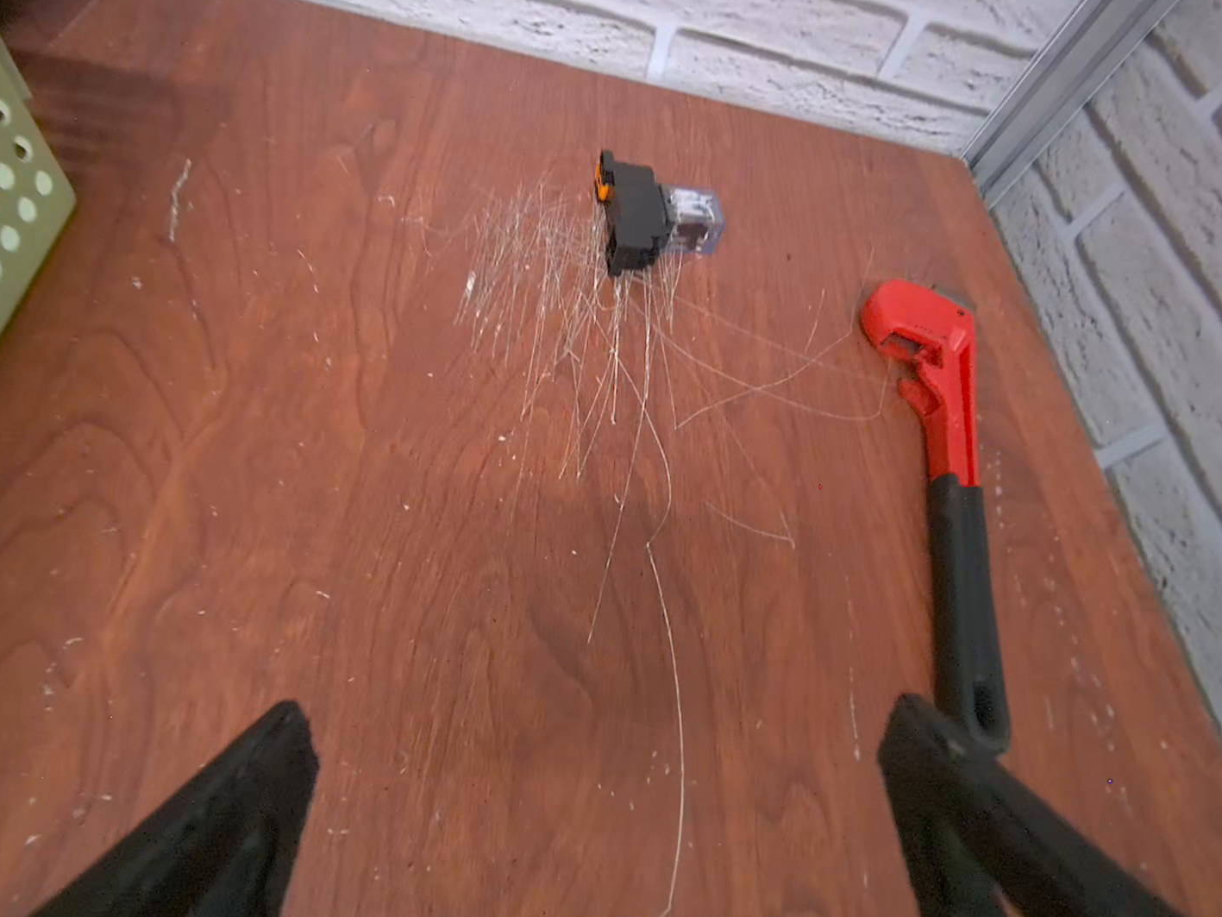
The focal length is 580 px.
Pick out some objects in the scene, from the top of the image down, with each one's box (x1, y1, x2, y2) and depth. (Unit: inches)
- black object: [597, 151, 672, 277]; 12.0 in
- red pipe wrench: [861, 279, 1010, 754]; 12.4 in
- black object: [928, 473, 1011, 755]; 9.0 in

